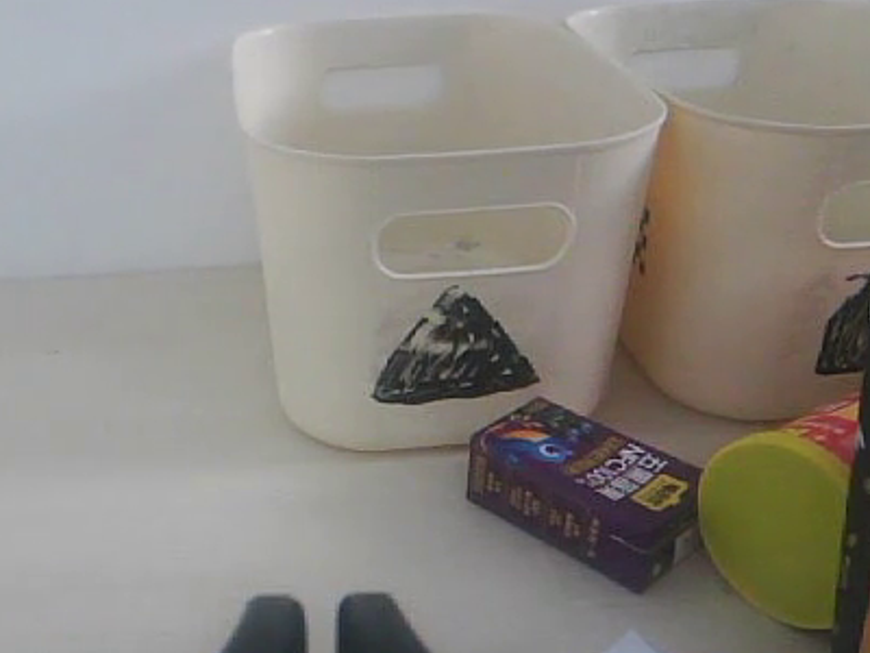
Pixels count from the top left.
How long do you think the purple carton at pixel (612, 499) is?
9.3 centimeters
